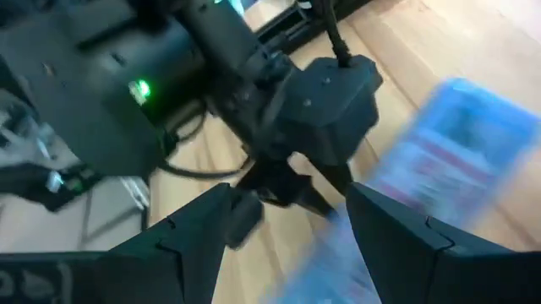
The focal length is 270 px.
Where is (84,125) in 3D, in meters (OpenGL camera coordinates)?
(-0.084, 0.012, -0.123)

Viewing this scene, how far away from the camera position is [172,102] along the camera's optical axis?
142 mm

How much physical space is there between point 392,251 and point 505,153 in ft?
0.670

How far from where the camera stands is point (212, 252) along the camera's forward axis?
82 mm

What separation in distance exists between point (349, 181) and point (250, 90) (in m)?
0.125

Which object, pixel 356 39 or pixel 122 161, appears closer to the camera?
pixel 122 161

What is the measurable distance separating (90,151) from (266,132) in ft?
0.310

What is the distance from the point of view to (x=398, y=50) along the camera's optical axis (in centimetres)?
31.1

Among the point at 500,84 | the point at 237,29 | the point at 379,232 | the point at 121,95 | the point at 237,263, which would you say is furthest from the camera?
the point at 237,263

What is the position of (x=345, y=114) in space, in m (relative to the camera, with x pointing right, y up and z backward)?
(0.040, 0.020, -0.145)

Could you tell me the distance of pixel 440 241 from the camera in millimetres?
62

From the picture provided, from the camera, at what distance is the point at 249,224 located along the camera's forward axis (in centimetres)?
17.1

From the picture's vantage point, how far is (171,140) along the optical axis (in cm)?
15.2

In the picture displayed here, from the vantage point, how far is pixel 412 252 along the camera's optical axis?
68 millimetres

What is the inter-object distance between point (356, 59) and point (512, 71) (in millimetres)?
180

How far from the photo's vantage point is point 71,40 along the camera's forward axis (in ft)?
0.372

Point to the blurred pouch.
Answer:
(457, 144)

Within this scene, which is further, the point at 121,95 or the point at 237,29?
the point at 237,29
